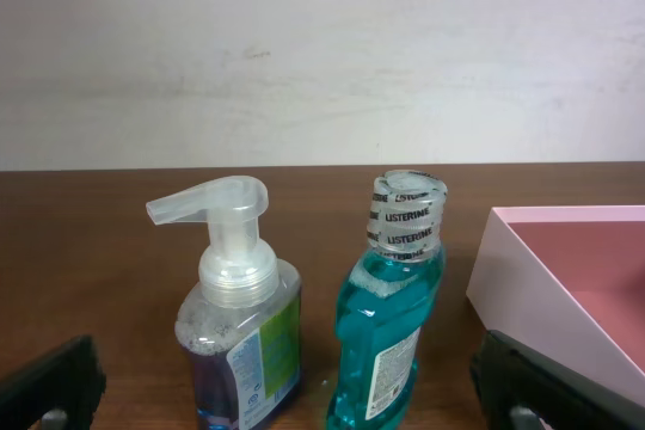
the bottle at (238,317) forward offset from fingertips along the tool axis (inches): 3.2
TCP lateral offset to the bottle at (238,317) (inches; positive means right): -1.0
